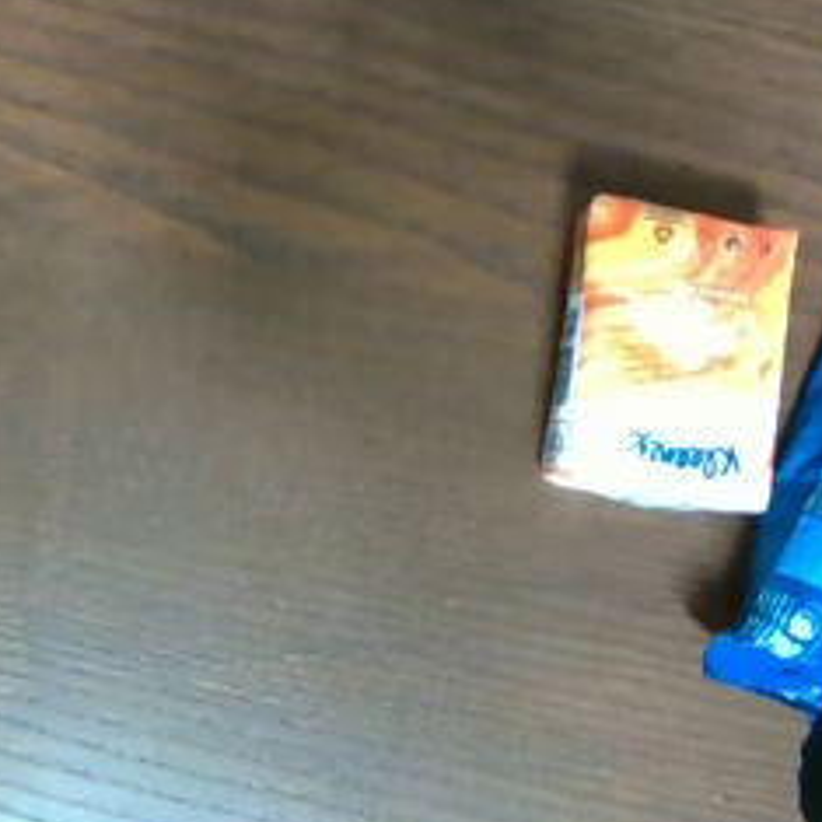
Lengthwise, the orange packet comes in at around 7.5 cm.
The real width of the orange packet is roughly 5.3 cm.
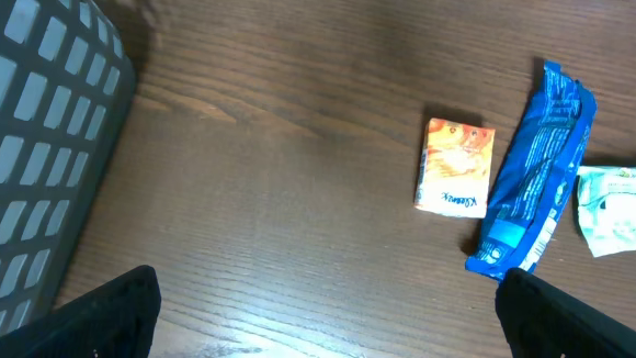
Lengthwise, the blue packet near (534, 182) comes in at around 17.9 cm.
